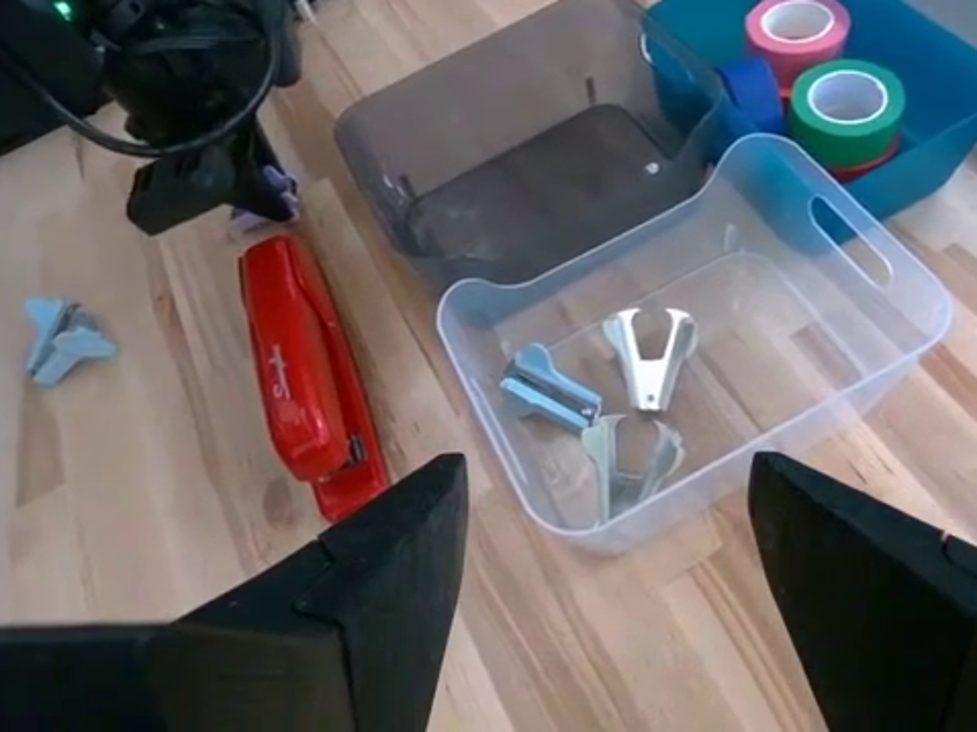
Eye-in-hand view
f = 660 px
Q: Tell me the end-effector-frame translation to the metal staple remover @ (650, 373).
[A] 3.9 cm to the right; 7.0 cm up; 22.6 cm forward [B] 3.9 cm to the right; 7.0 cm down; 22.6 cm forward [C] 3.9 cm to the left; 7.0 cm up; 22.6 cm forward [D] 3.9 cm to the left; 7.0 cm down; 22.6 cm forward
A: B
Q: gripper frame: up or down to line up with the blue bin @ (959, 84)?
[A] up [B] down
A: A
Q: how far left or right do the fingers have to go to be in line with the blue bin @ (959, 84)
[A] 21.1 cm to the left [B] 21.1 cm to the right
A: B
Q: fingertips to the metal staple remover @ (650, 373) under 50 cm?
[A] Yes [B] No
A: A
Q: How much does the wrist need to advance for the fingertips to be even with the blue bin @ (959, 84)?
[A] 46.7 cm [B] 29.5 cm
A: B
